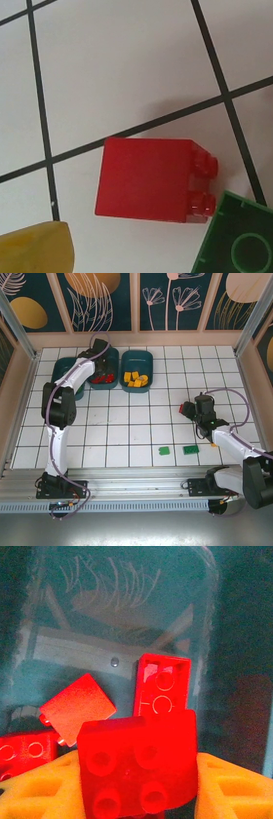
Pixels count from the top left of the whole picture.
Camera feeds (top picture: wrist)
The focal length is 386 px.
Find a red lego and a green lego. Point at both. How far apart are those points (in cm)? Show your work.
Red lego: at (154, 179), depth: about 15.0 cm
Green lego: at (253, 255), depth: about 12.4 cm
Gap across the image: about 4.0 cm
Depth gap = 15.0 - 12.4 = 2.6 cm
Distance = sqrt(gap across the image^2 + depth gap^2) = sqrt(4.0^2 + 2.6^2) = 4.8 cm
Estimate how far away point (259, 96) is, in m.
0.181
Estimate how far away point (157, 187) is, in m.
0.149
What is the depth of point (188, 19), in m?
0.205
